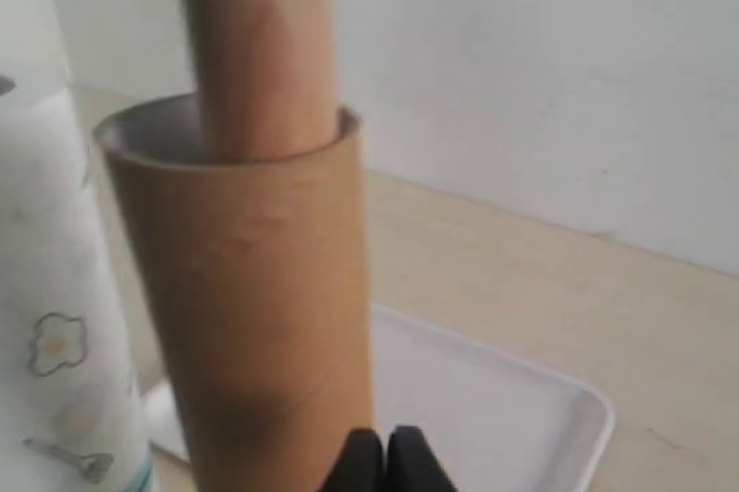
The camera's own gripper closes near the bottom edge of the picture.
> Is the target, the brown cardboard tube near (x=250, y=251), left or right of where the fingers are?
left
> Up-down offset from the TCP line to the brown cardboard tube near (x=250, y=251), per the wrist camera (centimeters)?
up: 3.8cm
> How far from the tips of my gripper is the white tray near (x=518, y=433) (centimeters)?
31.9cm
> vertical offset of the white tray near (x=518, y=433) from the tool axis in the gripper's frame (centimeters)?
down: 15.7cm
